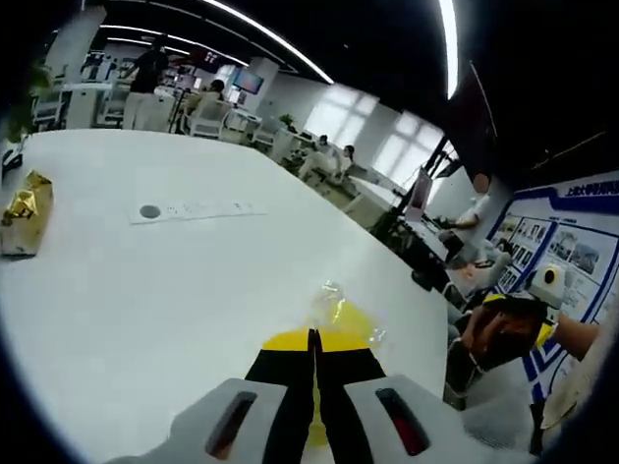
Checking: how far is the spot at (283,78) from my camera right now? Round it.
209 inches
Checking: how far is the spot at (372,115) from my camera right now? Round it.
173 inches
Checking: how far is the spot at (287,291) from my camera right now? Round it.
13 inches
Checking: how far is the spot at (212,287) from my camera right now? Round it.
10 inches
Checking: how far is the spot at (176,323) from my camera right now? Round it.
7 inches
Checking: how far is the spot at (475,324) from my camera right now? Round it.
30 inches
